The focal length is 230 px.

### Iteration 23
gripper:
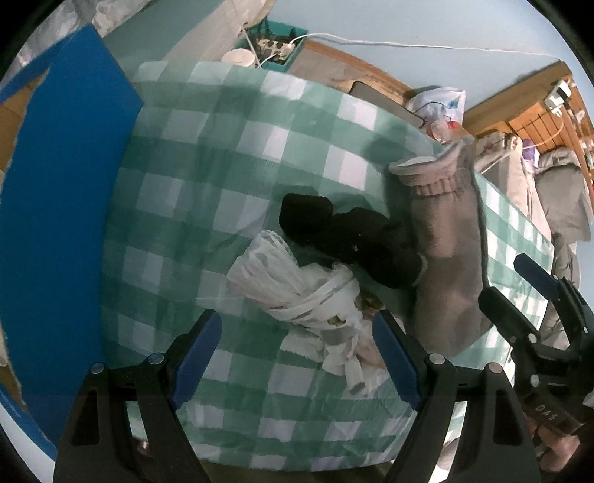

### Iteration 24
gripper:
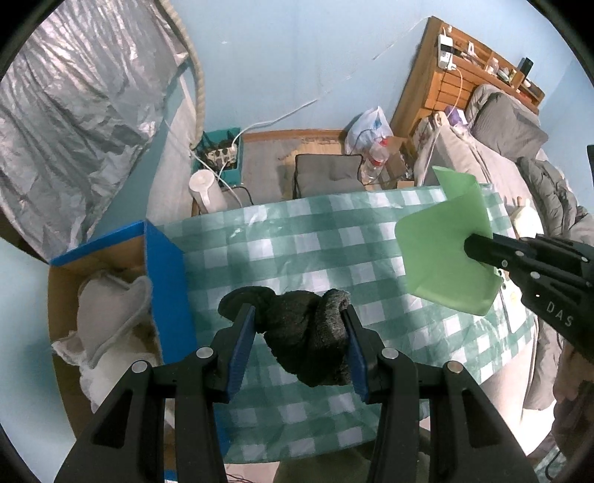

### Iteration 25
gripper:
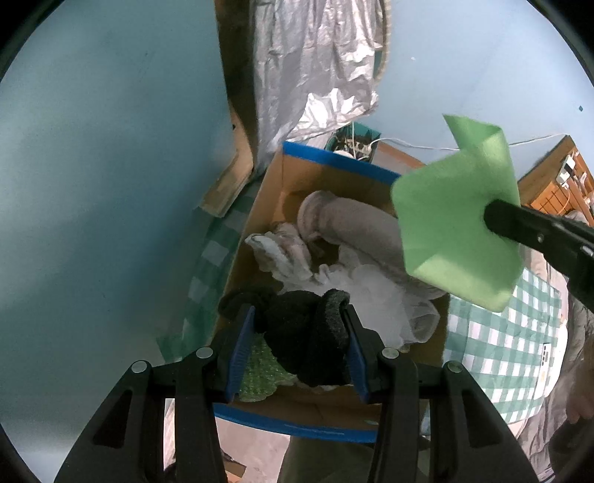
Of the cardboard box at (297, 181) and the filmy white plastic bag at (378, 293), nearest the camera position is the filmy white plastic bag.
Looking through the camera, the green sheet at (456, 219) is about 110 mm away.
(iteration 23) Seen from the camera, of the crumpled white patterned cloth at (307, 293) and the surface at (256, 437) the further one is the surface at (256, 437).
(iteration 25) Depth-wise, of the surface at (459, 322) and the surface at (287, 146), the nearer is the surface at (287, 146).
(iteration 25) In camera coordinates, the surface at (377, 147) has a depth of 1294 mm.
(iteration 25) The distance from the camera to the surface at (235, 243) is 317 mm.
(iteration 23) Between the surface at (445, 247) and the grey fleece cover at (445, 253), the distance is 4 mm.
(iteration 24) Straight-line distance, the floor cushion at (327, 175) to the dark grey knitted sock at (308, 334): 904 mm.
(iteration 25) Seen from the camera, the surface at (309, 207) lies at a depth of 270 mm.
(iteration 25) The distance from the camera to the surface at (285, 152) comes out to 268 mm.
